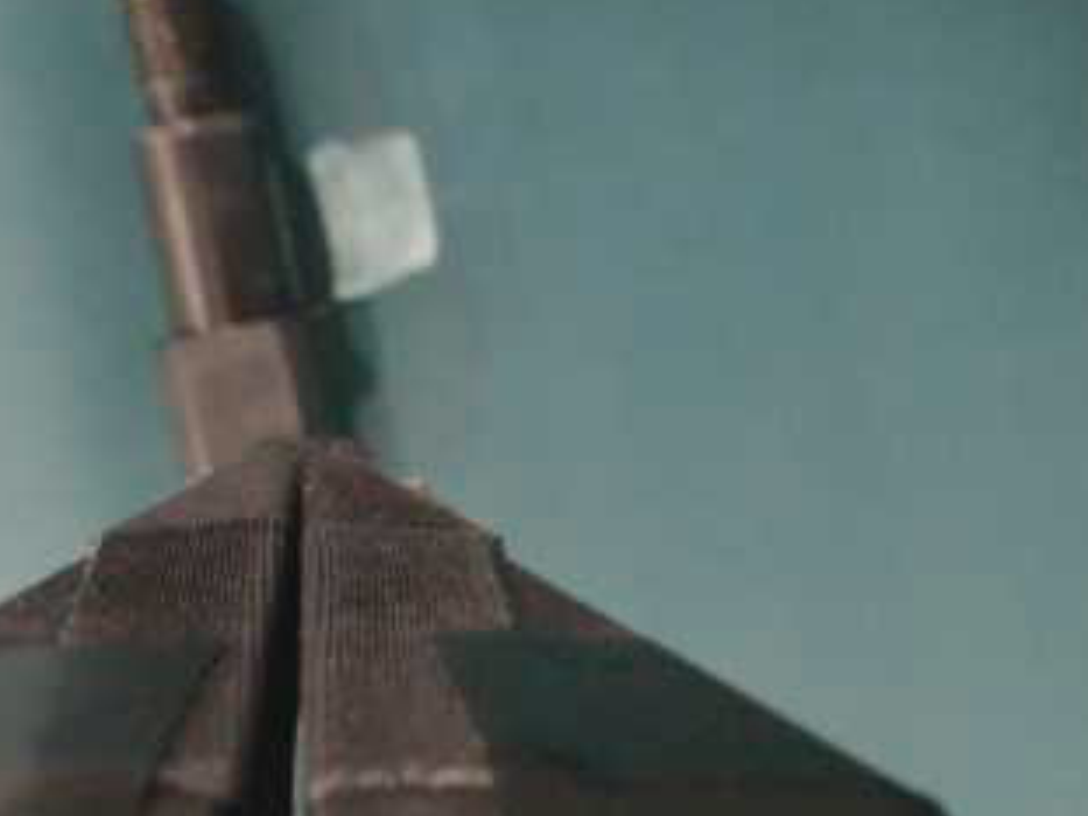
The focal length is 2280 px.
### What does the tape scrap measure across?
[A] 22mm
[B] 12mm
B

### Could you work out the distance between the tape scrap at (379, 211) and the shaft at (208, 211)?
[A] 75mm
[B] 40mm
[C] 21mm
C

